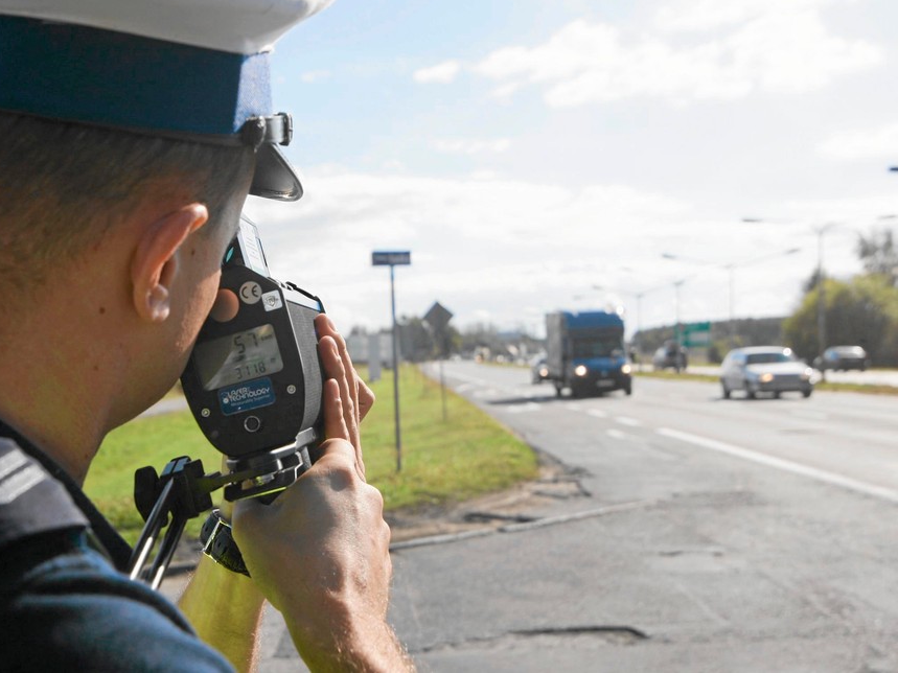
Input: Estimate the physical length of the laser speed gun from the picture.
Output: 16.2 cm
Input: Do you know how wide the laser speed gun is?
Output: 8.3 cm
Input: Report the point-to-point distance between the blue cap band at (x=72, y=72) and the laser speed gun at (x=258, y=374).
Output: 21.1 cm
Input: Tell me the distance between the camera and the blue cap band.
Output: 99.3 cm
